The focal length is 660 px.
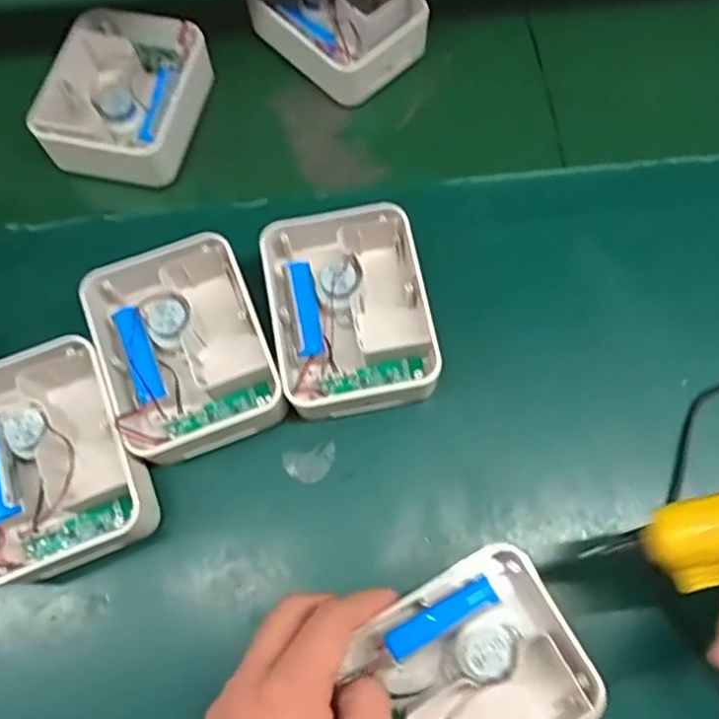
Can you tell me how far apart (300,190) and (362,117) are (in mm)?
88

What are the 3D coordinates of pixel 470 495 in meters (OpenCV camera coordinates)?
(0.072, 0.087, 0.415)

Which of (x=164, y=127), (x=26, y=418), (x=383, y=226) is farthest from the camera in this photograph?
(x=164, y=127)

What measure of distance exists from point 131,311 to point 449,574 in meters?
0.258

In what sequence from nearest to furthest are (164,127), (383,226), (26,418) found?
(26,418)
(383,226)
(164,127)

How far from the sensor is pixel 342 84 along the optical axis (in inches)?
20.43

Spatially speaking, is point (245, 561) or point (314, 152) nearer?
point (245, 561)

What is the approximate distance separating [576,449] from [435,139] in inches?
10.56

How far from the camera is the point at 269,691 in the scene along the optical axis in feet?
0.954

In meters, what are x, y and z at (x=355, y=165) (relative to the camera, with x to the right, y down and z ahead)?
(-0.002, -0.151, 0.515)

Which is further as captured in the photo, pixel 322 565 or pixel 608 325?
pixel 608 325

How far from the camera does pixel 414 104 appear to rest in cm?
53.9

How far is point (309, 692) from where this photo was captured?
0.968 feet

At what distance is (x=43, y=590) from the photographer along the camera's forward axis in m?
0.409

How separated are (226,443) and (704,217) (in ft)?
1.267

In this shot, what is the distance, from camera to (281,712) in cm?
28.7

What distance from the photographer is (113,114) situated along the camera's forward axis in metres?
0.497

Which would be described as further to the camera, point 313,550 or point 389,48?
point 389,48

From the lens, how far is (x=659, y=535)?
11.68 inches

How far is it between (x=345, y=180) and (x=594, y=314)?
0.209 meters

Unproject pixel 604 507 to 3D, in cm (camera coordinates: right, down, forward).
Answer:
(15.6, 9.4, 40.7)

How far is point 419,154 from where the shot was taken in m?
0.520

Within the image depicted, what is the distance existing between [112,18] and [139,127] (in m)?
0.100
